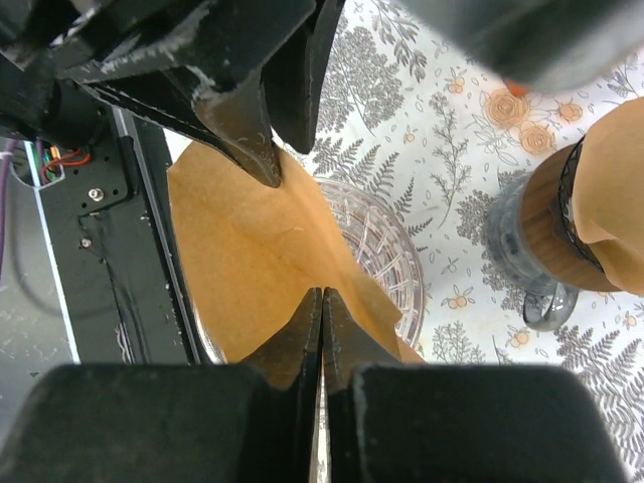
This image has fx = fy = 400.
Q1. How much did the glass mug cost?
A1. Can't tell from the photo.

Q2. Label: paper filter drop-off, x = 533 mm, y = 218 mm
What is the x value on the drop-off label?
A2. 533 mm

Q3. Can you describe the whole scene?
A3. Dark gripper fingers fill the bottom edge, and another black robotic gripper at the upper left pinches a piece of brown paper over a clear patterned glass dish. To the right, a glass mug with a wooden band around it has another piece of brown paper at its top. The table is covered with a white cloth printed with grey plants and orange flowers, and dark equipment with wires is visible on the left.

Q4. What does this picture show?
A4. A robot gripper is holding a brown paper filter above a clear patterned glass dish on a floral tablecloth, with a glass mug nearby.

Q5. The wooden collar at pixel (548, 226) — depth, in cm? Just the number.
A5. 25.4

